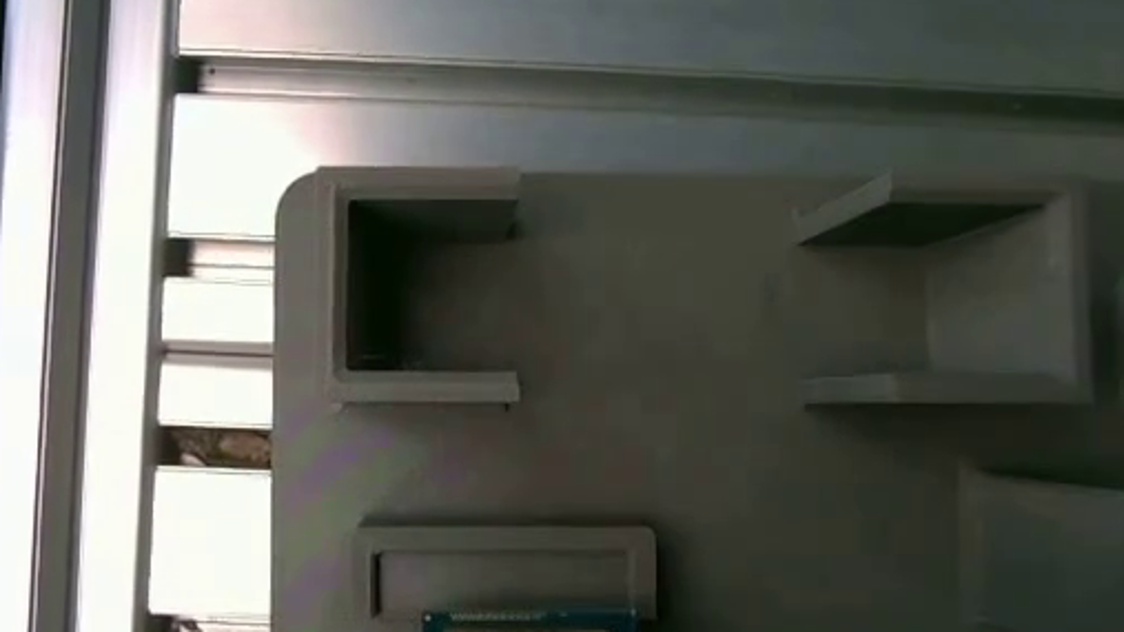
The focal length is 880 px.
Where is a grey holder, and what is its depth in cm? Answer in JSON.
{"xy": [974, 269], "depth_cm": 16.4}
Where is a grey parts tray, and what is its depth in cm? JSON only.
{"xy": [657, 309], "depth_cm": 18.0}
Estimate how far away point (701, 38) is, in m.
0.190
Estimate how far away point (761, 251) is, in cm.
18.1
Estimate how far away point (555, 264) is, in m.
0.180
